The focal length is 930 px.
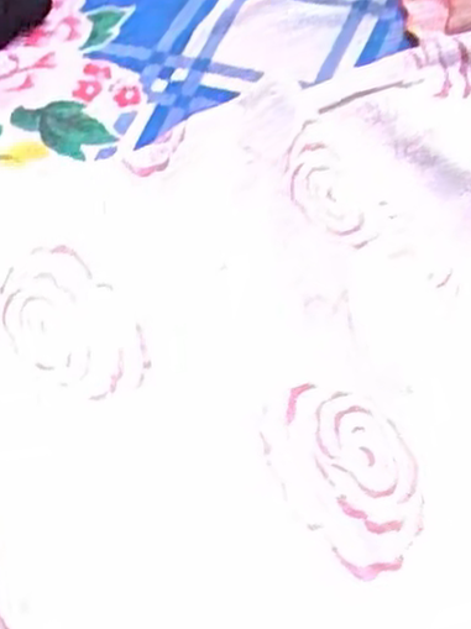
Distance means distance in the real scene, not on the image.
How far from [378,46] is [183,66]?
12.6 centimetres

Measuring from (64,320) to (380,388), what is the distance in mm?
170

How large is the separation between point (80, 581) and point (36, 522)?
1.45 inches

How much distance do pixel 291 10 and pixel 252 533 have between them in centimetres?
37.2

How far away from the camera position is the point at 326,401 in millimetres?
464

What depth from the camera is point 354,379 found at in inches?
18.42

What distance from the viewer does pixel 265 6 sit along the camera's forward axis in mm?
639

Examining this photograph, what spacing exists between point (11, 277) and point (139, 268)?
2.71 inches

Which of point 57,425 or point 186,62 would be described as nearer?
point 57,425

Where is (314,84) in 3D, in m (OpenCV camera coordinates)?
(0.049, -0.143, 0.592)

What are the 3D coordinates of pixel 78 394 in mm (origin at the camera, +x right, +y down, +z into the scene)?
(-79, 41, 465)

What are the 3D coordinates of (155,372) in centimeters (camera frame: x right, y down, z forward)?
(-4.1, 3.0, 47.6)

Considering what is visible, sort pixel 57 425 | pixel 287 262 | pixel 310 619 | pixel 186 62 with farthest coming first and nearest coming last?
pixel 186 62
pixel 287 262
pixel 57 425
pixel 310 619

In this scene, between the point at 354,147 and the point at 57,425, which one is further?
the point at 354,147

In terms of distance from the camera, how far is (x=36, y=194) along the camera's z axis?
0.54 meters

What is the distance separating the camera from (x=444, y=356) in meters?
0.48

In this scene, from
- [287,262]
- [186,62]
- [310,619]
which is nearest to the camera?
[310,619]

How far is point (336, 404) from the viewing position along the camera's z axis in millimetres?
462

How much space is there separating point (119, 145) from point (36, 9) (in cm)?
12.2

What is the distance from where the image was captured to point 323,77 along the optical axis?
1.971 ft

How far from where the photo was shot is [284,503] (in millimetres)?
436

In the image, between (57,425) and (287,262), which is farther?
(287,262)

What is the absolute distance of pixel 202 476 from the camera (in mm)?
442
